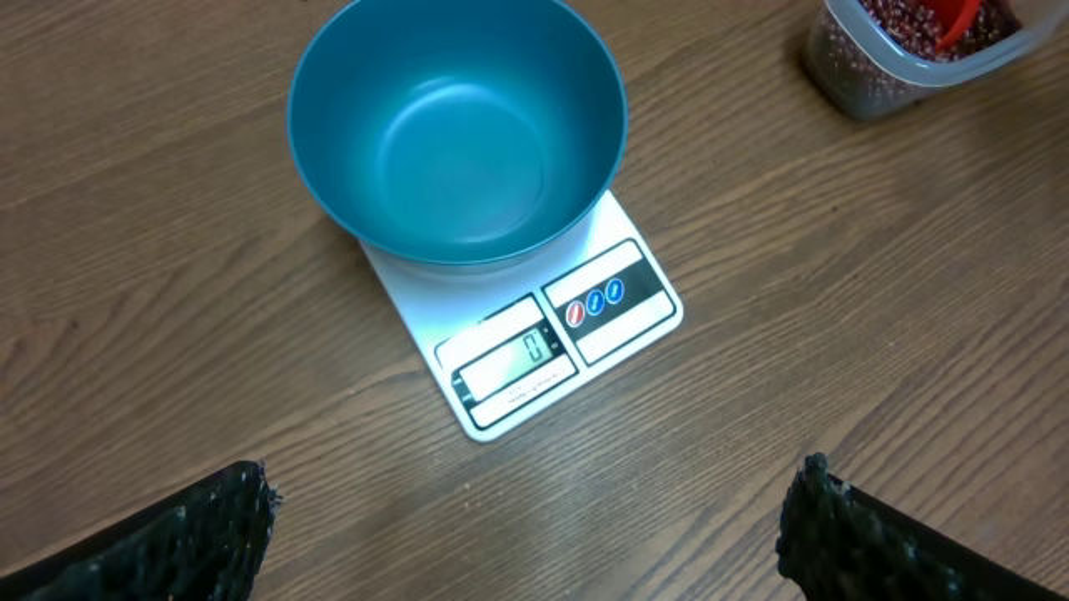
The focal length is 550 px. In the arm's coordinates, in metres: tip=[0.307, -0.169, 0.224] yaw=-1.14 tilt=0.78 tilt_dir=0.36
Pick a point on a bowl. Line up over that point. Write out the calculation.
Bowl: pixel (451, 136)
Where the gripper would land: (507, 484)
Error right in the image ≈ -0.039 m
Error up in the image ≈ 0.201 m
Image right, in the arm's axes = (cos(yaw), sin(yaw)) = (cos(-1.14), sin(-1.14)) = (0.418, -0.909)
Image up, in the arm's axes = (-sin(yaw), cos(yaw)) = (0.909, 0.418)
Move = error right · image right + error up · image up = -0.039 · (0.418, -0.909) + 0.201 · (0.909, 0.418) = (0.166, 0.119) m
New position = tip + move = (0.307, -0.169) + (0.166, 0.119) = (0.473, -0.050) m
Distance to move = √(0.166² + 0.119²) = 0.204 m
Lined up to begin with (within 0.02 m)? 0.204 ≥ 0.02, so no
